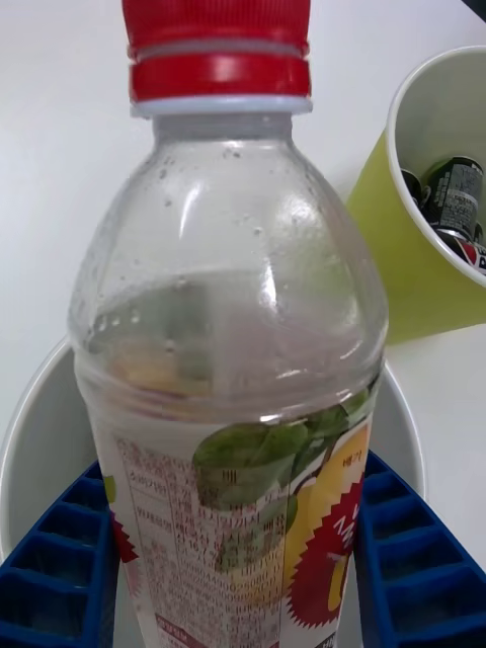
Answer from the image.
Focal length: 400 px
How far does the camera sit from the point at <16, 330>?
Approx. 37.7 cm
The point at <59, 282> is how far from the camera?
Approx. 39.4 cm
distance camera the point at <433, 325>
Approx. 34.6 cm
Between the point at <455, 462> and the point at <454, 104>, which is at greater depth?
The point at <455, 462>
Estimate the distance from the camera to the point at <454, 70>.
Approx. 30.5 cm
Tell me the distance from the camera to the point at <432, 365>.
Approx. 46.8 cm
